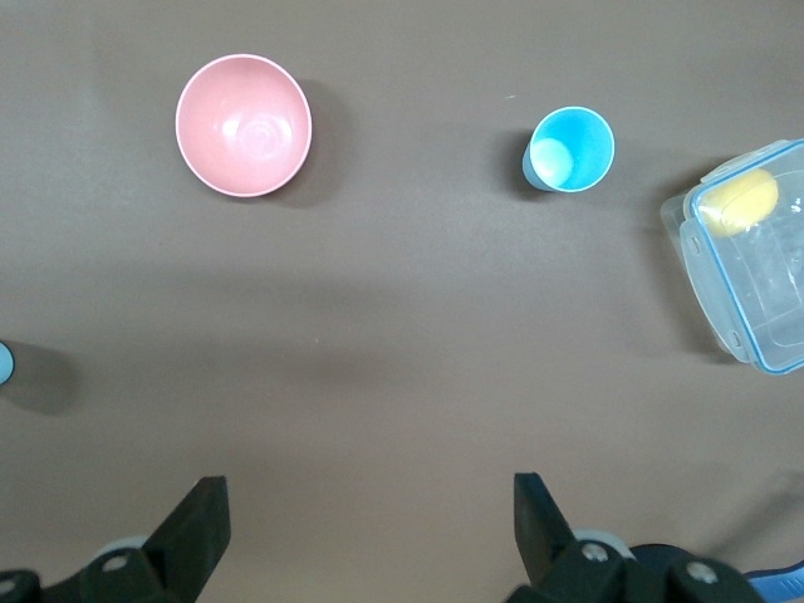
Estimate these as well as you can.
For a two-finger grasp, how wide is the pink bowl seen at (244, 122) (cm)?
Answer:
roughly 13.0 centimeters
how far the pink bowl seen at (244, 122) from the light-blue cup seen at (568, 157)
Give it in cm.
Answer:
34.3 centimeters
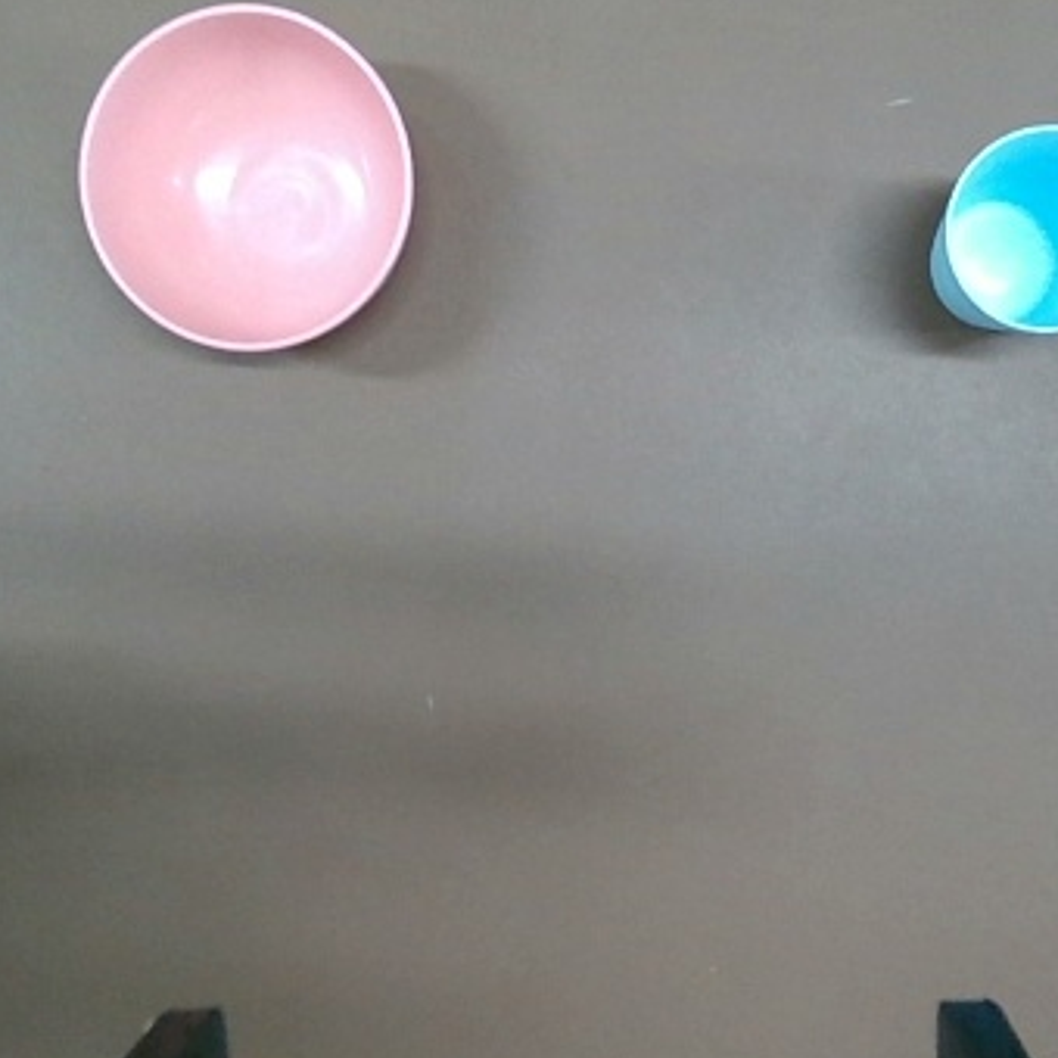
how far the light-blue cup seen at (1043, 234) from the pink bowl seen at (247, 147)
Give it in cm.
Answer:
34.3 centimeters
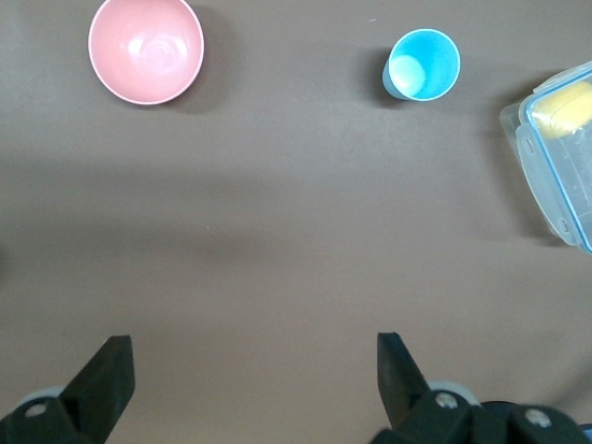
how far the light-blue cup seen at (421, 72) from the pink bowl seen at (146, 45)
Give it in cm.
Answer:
34.3 centimeters
